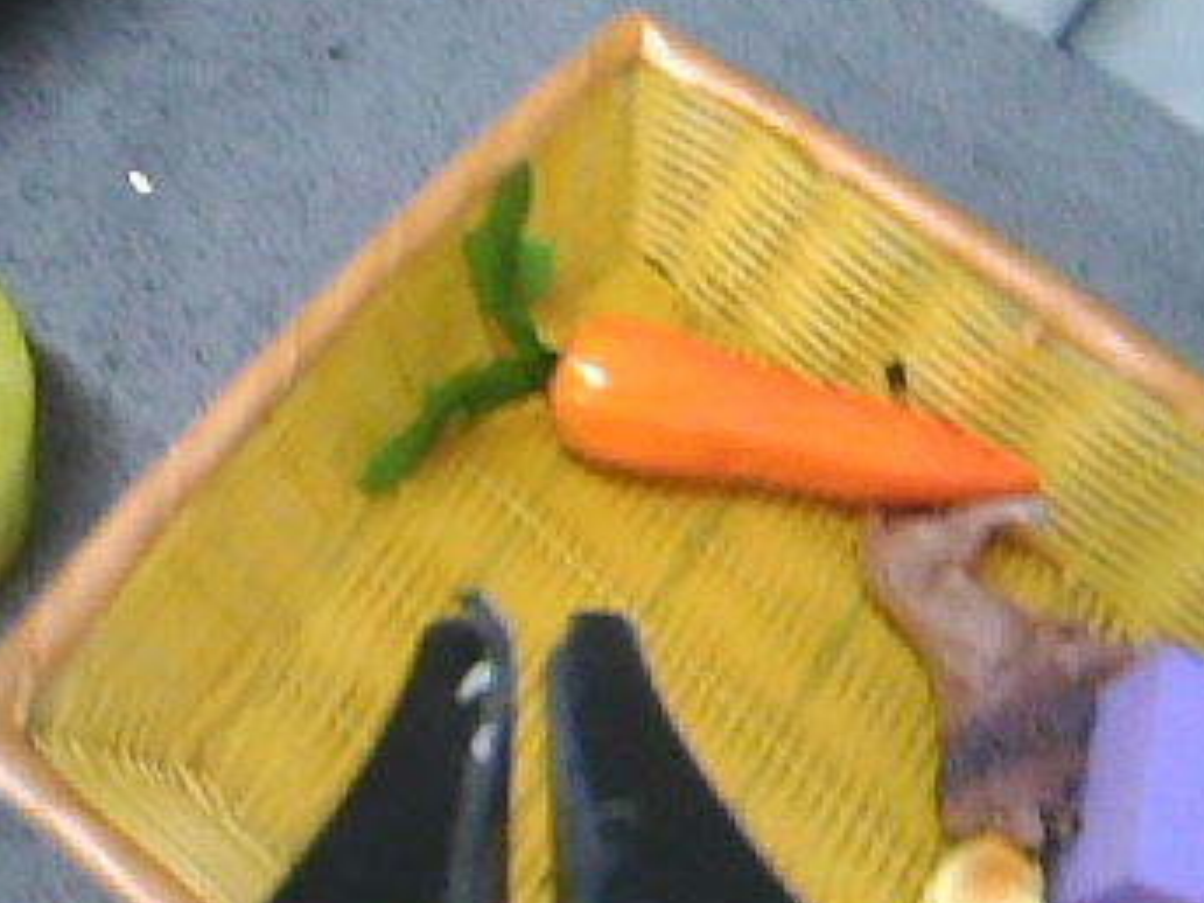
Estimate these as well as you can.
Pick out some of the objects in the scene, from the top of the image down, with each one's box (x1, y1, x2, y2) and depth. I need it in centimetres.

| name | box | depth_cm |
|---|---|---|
| orange toy carrot | [546, 315, 1040, 508] | 46.2 |
| brown toy squid | [861, 497, 1134, 854] | 44.7 |

